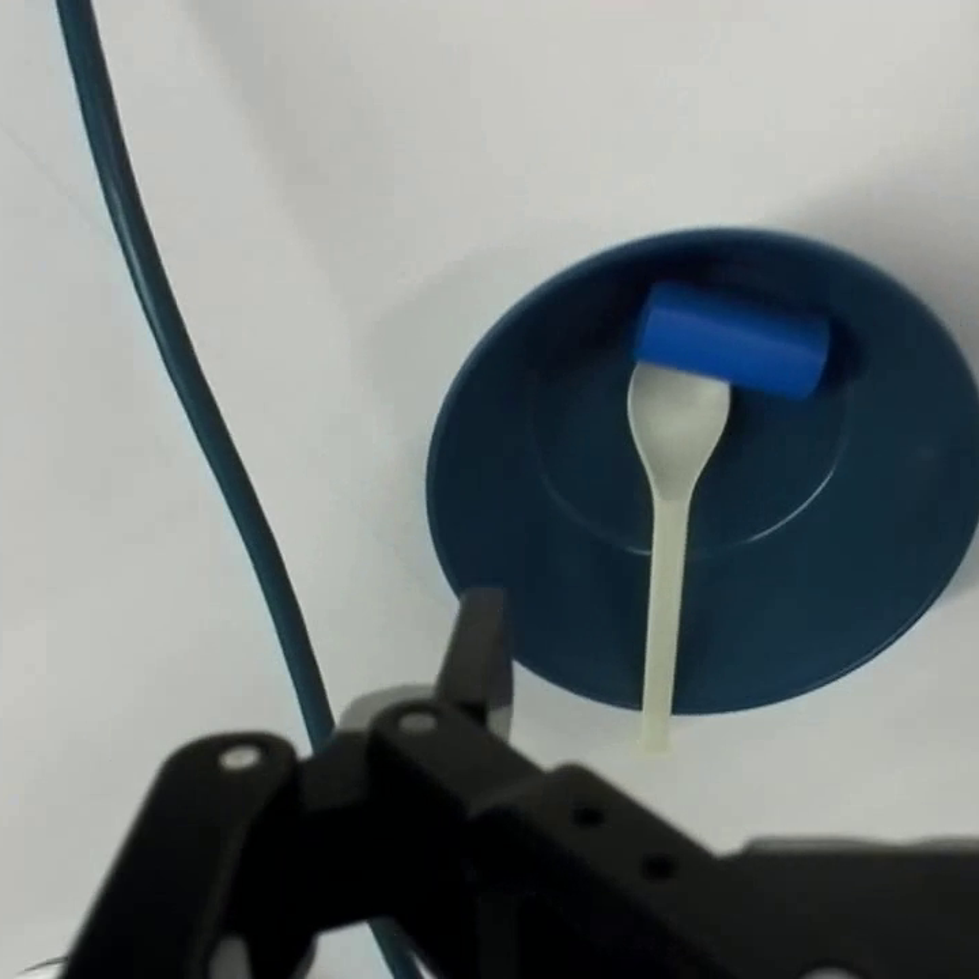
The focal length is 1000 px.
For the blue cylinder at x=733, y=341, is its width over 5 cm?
No
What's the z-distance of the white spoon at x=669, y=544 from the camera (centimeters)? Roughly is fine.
Roughly 37 cm
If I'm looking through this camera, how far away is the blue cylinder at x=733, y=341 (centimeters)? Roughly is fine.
Roughly 32 cm
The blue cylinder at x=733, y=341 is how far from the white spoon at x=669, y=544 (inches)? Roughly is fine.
Roughly 3 in
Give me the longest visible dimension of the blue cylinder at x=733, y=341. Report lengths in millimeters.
Roughly 63 mm
